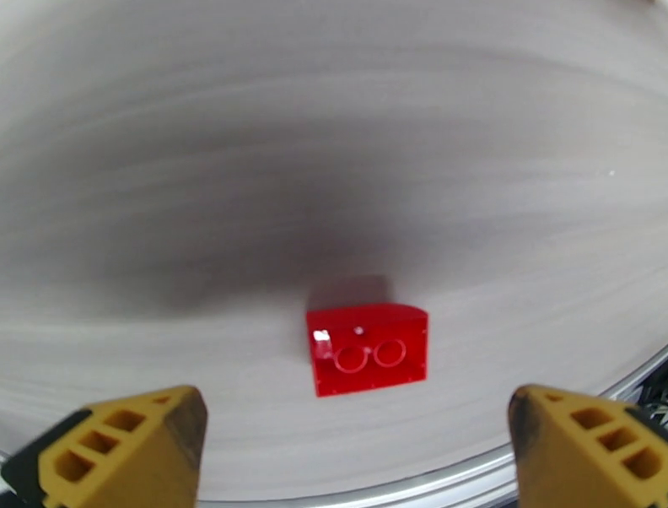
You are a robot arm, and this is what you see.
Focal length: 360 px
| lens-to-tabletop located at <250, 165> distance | 5.3 inches |
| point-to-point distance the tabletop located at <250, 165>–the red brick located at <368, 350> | 3.4 inches |
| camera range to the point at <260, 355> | 5.9 inches |
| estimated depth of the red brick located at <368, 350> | 5.4 inches |
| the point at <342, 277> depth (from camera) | 5.9 inches |
